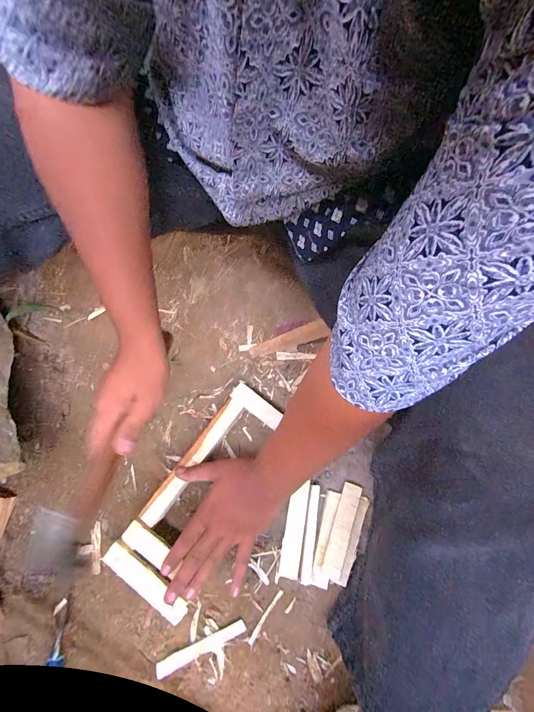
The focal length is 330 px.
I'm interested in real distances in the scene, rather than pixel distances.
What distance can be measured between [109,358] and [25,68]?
40.1 cm

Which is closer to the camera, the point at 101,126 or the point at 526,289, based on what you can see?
the point at 526,289

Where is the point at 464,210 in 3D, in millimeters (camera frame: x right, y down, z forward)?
(89, -65, 146)

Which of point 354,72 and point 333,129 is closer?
point 354,72

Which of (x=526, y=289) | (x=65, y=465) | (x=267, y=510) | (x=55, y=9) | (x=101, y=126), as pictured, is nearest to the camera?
(x=526, y=289)

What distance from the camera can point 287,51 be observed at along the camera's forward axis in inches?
7.86

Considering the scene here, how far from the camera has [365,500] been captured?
1.588 ft

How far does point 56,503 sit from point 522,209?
627 millimetres

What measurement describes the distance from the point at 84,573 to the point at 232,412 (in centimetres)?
30.4

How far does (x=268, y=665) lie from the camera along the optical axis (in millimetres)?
433

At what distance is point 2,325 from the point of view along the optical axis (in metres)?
0.474

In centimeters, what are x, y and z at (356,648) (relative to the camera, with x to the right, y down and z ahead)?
(10.5, 34.2, 38.1)

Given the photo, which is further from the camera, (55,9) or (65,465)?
(65,465)

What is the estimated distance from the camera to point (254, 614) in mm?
445

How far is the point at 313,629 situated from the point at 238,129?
22.84 inches

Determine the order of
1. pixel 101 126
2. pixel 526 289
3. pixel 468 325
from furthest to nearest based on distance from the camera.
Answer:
pixel 101 126 → pixel 468 325 → pixel 526 289

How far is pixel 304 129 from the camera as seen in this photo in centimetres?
24.0

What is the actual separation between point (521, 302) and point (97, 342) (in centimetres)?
57.7

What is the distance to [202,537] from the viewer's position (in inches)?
16.37

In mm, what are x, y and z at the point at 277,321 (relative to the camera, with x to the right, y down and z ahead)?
(19, -61, 575)

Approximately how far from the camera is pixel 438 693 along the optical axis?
0.931ft

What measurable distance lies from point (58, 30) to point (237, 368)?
0.418 metres

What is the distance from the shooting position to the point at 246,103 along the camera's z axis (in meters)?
0.217
